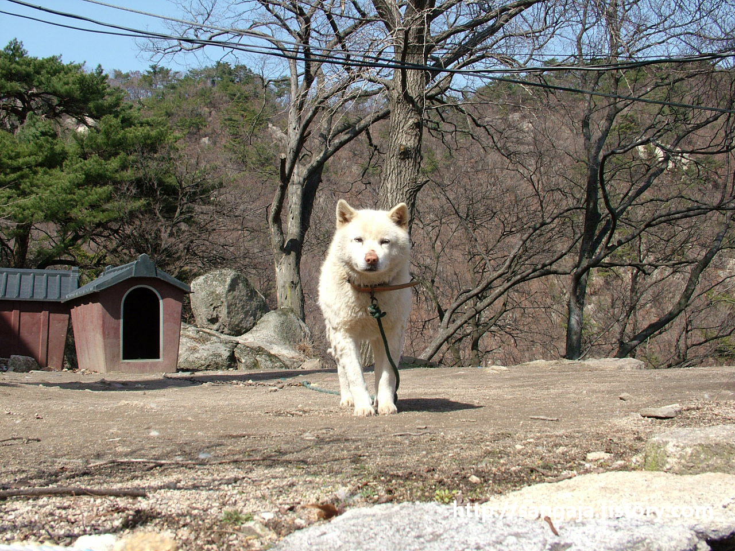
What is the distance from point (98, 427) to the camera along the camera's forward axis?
14.8 ft

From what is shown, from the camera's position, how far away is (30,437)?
408 cm

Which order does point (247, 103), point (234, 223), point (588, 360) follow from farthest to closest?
point (247, 103), point (234, 223), point (588, 360)

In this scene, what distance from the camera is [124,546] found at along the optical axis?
6.75 feet

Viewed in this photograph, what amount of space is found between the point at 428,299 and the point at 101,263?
460 inches

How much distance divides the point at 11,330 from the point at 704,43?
14915 millimetres

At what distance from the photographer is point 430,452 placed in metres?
3.35

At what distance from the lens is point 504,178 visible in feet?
61.8

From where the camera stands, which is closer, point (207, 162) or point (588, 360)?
point (588, 360)

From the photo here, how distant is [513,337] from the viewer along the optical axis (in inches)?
808

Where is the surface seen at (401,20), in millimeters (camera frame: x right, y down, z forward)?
(617, -4597, 11477)

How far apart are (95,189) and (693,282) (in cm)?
1814

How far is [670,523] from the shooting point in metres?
2.12

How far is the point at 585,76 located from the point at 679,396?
10.6 m

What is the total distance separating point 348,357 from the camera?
5270mm

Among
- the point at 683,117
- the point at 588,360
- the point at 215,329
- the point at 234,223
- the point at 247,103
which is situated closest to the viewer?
the point at 588,360

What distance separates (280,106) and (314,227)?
4534mm

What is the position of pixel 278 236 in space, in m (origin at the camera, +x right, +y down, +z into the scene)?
(-2.59, -1.13, 18.59)

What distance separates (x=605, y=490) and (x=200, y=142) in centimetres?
3830

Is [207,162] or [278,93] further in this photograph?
[207,162]

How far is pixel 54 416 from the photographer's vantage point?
5129 millimetres

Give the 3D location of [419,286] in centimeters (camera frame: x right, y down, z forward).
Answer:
(167, 34, 2048)

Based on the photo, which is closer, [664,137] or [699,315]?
[664,137]
